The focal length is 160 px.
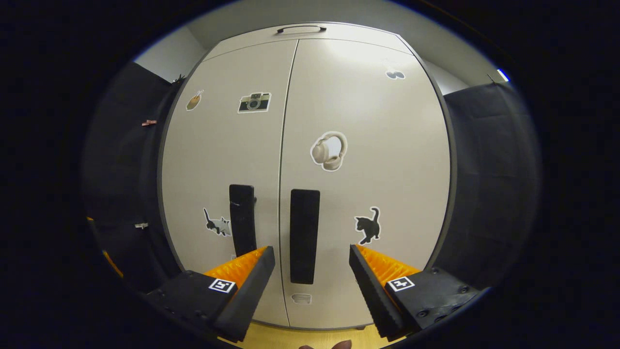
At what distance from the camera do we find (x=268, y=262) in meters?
0.127

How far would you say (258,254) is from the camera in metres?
0.125

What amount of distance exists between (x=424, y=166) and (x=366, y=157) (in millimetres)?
92

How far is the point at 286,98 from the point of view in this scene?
0.616 ft

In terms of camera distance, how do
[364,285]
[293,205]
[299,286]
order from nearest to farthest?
[364,285], [293,205], [299,286]

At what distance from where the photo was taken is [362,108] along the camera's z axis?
0.181 metres

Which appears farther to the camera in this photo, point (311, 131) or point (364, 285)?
point (311, 131)

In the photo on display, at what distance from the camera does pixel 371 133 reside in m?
0.180

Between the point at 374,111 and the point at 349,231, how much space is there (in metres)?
0.183

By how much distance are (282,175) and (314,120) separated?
8.9 centimetres

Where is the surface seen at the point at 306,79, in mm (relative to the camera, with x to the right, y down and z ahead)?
(-6, -165, 185)

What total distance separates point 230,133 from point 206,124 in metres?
0.057

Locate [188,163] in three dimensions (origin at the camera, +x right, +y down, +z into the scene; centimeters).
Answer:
(-19.9, -2.7, 19.3)

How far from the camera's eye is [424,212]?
0.176 m

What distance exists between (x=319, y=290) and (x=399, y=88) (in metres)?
0.389

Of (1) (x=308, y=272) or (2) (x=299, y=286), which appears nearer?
(1) (x=308, y=272)

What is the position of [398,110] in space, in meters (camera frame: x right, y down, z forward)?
(0.125, -0.110, 0.177)

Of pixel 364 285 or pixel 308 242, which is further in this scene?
pixel 308 242

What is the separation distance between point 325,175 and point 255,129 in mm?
116

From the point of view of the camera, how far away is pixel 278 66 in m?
0.188

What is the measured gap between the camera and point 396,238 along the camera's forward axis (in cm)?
17.9

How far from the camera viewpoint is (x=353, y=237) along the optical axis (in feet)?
0.602

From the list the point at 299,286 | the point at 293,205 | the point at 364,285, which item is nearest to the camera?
the point at 364,285
